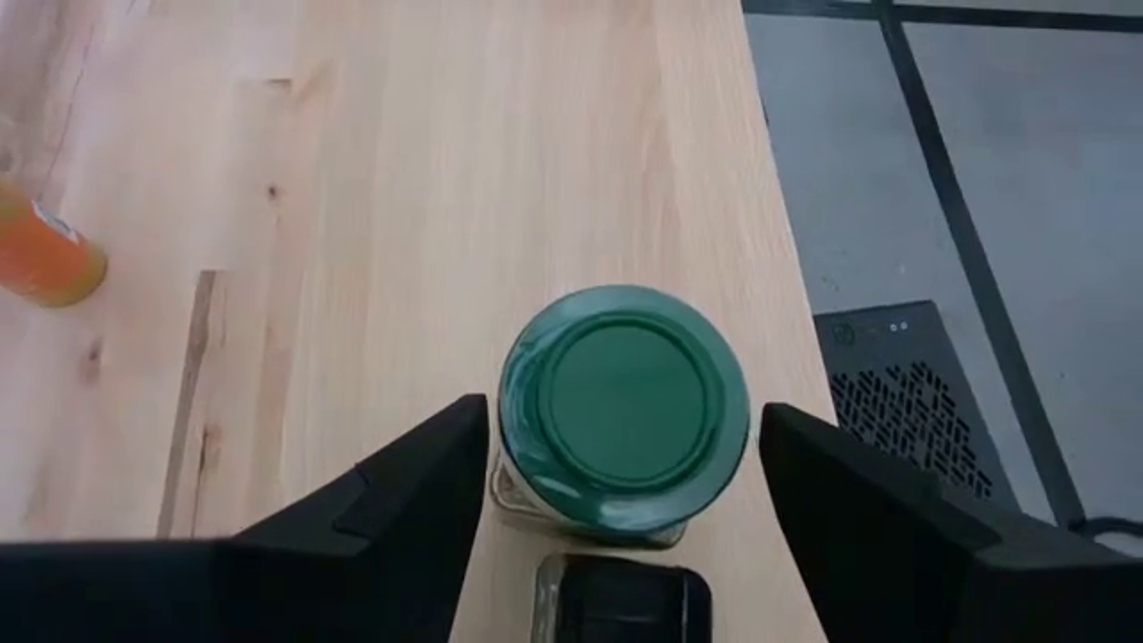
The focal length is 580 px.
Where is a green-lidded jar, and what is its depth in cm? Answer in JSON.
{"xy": [625, 402], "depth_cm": 10.2}
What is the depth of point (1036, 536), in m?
0.061
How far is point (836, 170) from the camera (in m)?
1.464
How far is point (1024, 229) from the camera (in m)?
1.460
